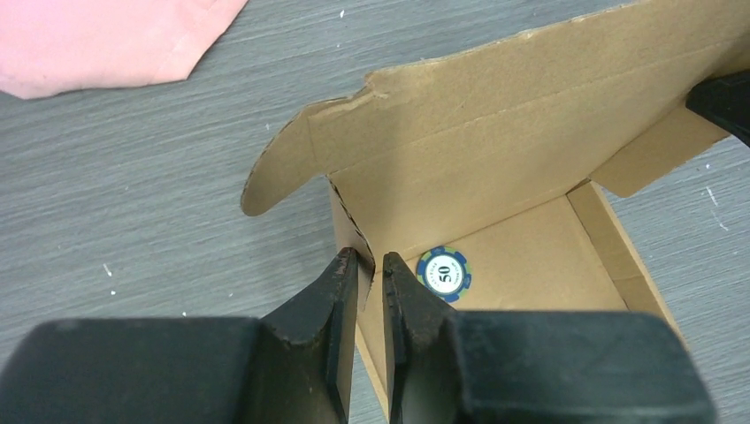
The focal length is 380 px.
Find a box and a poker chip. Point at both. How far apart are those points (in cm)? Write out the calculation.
Box: at (467, 154), depth ≈ 15.5 cm
Poker chip: at (444, 271), depth ≈ 27.8 cm
Gap in the image plane ≈ 6.7 cm
Depth gap = 27.8 − 15.5 = 12.3 cm
Total distance = √(gap in the image plane² + depth gap²) = √(6.7² + 12.3²) = 14.0 cm
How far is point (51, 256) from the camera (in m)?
0.284
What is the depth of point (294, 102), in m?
0.304
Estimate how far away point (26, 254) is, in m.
0.283
